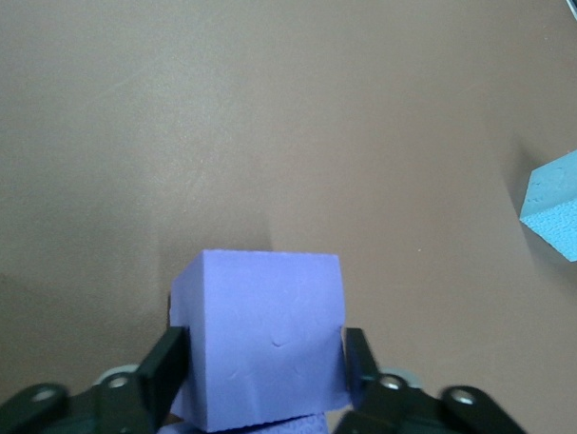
The Euclidean distance from the surface at column 207, row 82 to the surface at column 325, row 328 measures 6.9 inches.
The distance between the lens and the surface at column 467, row 38 is 14.5 inches.
The camera depth at the surface at column 207, row 82 is 9.4 inches.
The distance between the camera and the surface at column 325, row 328 comes out to 5.6 inches.
The surface at column 131, row 258 appears at a camera distance of 7.3 inches.
The surface at column 143, row 317 is at a depth of 7.0 inches.
Between the surface at column 449, row 93 and the surface at column 393, row 199, the nearer to the camera turns out to be the surface at column 393, row 199.
In the real scene, the surface at column 449, row 93 and the surface at column 467, row 38 are separated by 3.5 inches, point to point.
